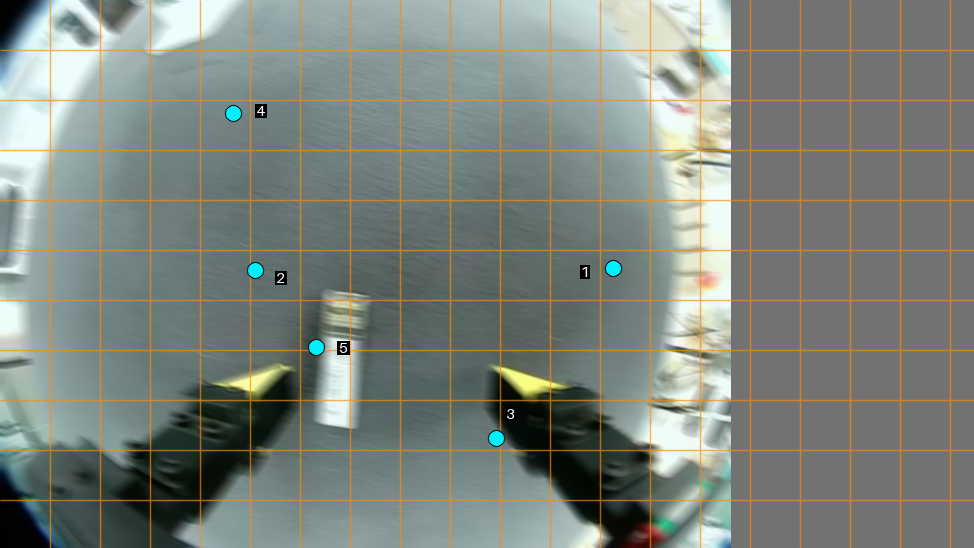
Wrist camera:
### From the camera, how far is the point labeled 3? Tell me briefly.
About 4 inches from the camera.

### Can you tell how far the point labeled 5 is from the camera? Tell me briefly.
About 4 inches.

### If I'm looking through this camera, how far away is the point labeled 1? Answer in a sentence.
It's 4 inches away.

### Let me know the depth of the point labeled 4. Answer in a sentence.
That's 5 inches.

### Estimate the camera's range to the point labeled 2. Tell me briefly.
About 4 inches.

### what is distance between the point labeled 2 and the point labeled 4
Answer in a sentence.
The distance is about 3 inches.

